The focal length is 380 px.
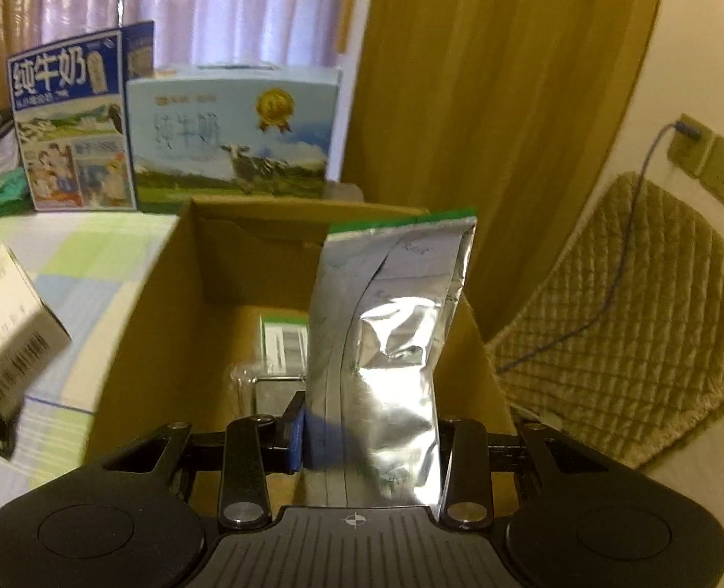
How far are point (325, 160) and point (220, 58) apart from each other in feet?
3.47

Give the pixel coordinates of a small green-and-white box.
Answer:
(282, 335)

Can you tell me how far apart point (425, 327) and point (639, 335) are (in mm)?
530

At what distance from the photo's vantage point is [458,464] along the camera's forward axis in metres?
0.07

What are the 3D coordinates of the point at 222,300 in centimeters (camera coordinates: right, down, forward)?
(-14.5, 0.6, 38.0)

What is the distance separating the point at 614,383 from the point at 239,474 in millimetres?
605

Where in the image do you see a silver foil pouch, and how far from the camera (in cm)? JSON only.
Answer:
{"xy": [392, 325], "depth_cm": 11.8}

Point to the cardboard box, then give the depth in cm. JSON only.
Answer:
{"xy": [152, 315], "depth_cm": 22.9}

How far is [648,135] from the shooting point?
0.50 meters

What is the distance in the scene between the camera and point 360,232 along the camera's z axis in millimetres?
162

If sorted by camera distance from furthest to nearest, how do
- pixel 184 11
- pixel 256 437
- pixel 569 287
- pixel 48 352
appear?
pixel 184 11 → pixel 569 287 → pixel 48 352 → pixel 256 437

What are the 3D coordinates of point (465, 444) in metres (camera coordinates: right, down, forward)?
(0.024, 0.035, 0.082)

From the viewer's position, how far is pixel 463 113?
1.845 ft

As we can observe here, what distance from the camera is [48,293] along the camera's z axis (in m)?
0.35

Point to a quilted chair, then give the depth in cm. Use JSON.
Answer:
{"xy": [637, 315], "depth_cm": 47.3}

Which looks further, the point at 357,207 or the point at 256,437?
the point at 357,207

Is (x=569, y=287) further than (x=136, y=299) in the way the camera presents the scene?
Yes

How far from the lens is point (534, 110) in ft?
1.83

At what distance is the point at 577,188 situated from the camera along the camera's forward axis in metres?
0.67

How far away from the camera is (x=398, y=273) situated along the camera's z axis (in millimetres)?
134

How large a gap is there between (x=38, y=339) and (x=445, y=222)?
0.540ft
